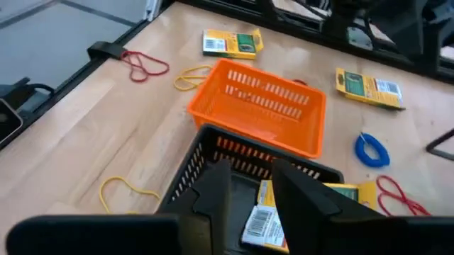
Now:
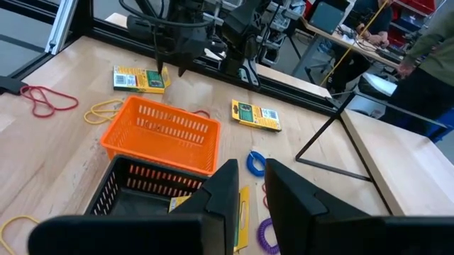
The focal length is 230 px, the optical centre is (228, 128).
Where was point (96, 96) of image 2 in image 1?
[186, 62]
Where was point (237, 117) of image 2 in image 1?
[342, 89]
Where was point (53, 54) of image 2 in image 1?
[149, 20]
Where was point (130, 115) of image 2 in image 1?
[218, 81]
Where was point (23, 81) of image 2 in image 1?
[124, 46]
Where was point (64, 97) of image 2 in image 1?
[157, 62]
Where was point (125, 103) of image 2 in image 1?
[215, 67]
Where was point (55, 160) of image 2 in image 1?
[147, 125]
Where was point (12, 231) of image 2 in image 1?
[109, 191]
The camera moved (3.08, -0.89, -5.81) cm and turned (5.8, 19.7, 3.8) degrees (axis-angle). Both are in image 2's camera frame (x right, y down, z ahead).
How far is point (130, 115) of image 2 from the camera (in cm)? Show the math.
Same point in image 1: (218, 81)
Lens distortion: small
Corrected for the turn = (218, 81) rotated by (-5.8, -19.7, -3.8) degrees = (132, 106)
Shift in y = 106 − 115 = -9 px, too small to triangulate
Depth by eye ≈ 36.8 cm
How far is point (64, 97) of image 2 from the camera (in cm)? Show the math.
Same point in image 1: (157, 62)
Lens distortion: small
Corrected for the turn = (157, 62) rotated by (-5.8, -19.7, -3.8) degrees = (54, 85)
Shift in y = 85 − 97 = -12 px
Pixels from centre = 85 − 128 = -43 px
Depth = (focal length × move down − pixels from centre × move ahead) ÷ shift = (230 × (-0.89) − (-43) × (-5.81)) ÷ (-12) = (-204.7 − 249.83) ÷ (-12) = -454.53 ÷ (-12) = 37.9 cm
